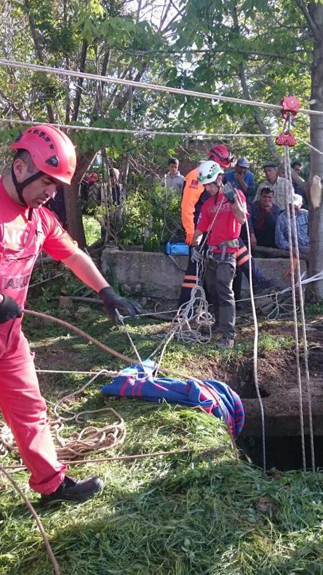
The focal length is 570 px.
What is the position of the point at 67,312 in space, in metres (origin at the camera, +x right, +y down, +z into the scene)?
(-1.24, 0.33, 7.49)

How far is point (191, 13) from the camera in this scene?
6.08 meters

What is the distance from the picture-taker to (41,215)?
302cm

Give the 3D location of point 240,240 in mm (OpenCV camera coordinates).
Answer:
(1015, -605, 7249)

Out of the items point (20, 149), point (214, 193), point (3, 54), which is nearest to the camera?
point (20, 149)

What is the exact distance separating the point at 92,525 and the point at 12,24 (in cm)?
713

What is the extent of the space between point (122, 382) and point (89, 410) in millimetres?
371

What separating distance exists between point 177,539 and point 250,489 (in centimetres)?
62

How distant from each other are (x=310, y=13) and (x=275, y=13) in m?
0.92

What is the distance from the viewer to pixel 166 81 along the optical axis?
7356mm

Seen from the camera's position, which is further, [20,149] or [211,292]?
[211,292]

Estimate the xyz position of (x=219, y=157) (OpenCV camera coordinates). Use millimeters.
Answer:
(713, -1596, 6952)

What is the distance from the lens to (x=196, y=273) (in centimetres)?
684

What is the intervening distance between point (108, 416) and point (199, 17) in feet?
14.3

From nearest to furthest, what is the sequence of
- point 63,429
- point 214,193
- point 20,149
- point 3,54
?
1. point 20,149
2. point 63,429
3. point 214,193
4. point 3,54

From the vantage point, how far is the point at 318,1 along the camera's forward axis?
586cm

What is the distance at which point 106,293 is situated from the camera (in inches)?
125

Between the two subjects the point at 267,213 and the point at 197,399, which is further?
the point at 267,213

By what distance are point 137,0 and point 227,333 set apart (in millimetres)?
5004

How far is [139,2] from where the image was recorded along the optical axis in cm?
799

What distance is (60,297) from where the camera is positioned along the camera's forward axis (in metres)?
7.81

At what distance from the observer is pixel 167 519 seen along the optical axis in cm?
306

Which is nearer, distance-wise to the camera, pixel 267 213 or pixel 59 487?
pixel 59 487
